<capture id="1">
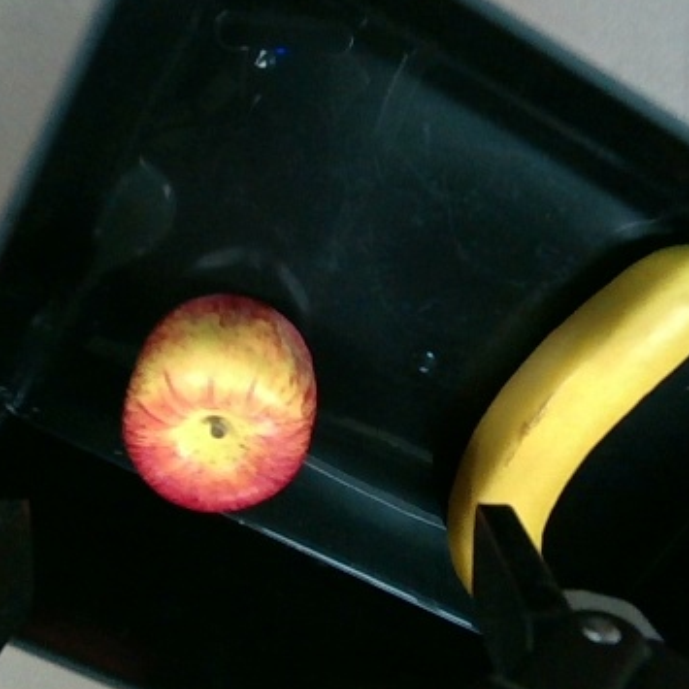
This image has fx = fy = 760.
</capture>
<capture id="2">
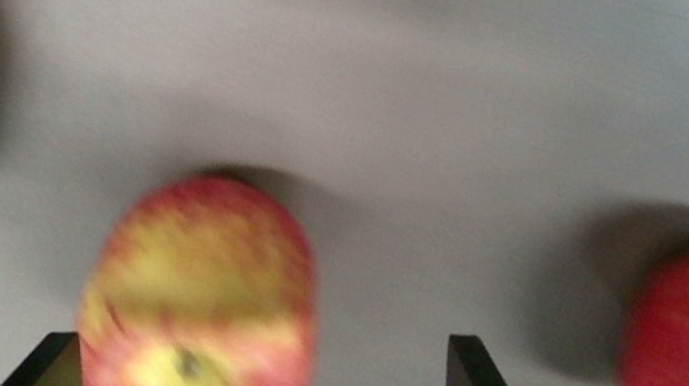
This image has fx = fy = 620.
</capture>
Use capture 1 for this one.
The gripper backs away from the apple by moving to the right.
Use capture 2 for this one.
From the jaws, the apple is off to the left as seen in the photo.
